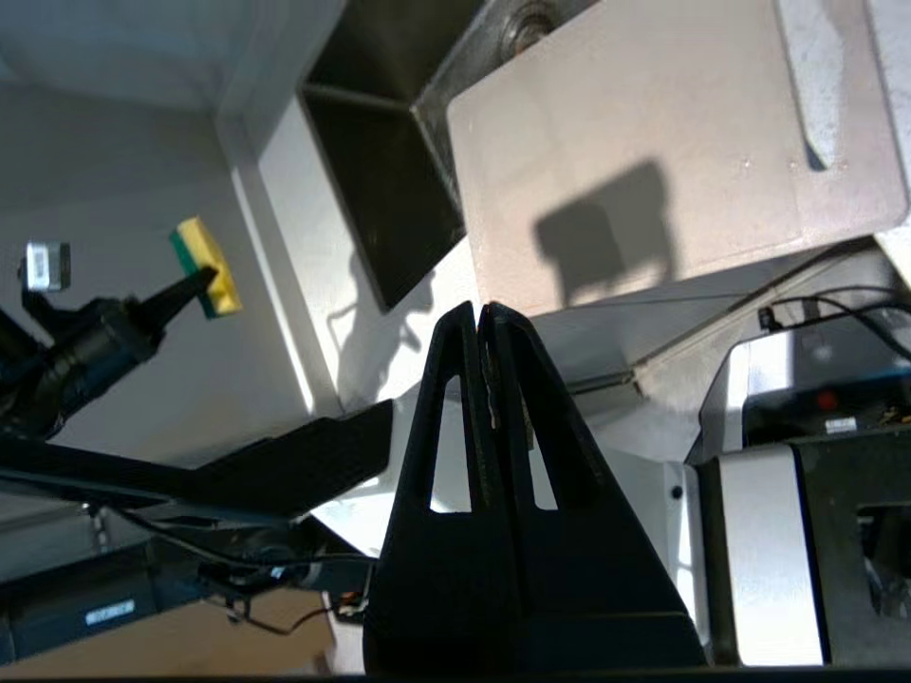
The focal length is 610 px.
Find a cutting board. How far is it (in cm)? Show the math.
Pixel: (641, 178)
Edges: (458, 183), (881, 84)
Size in pixels = √((881 - 458)² + (183 - 84)²) = 434 px
True size ≈ 39.3 cm
Distance from the camera = focal length × true size / size in pixels = 610 × 39.3 / 434 = 55.2 cm
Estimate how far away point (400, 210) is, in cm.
95.3
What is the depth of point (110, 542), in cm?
70.7
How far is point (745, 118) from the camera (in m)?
0.467
